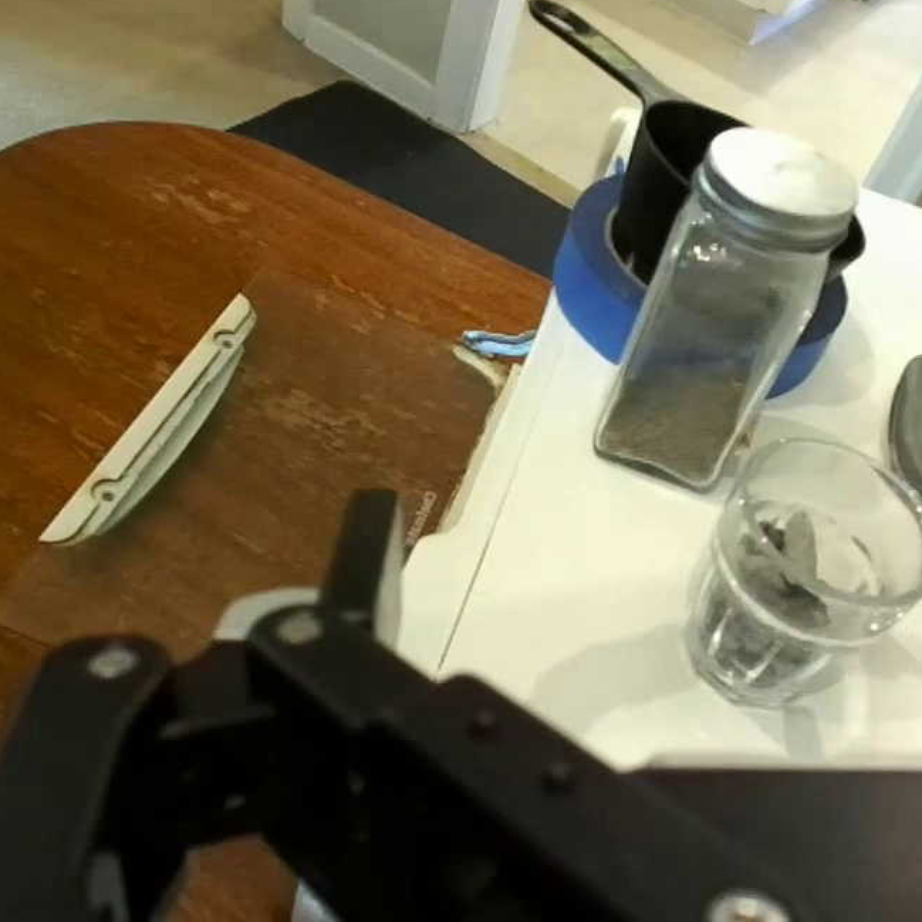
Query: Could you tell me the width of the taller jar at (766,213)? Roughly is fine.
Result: 4 centimeters
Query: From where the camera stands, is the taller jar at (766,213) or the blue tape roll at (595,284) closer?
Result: the taller jar
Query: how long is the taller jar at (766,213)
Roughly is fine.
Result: 11 centimeters
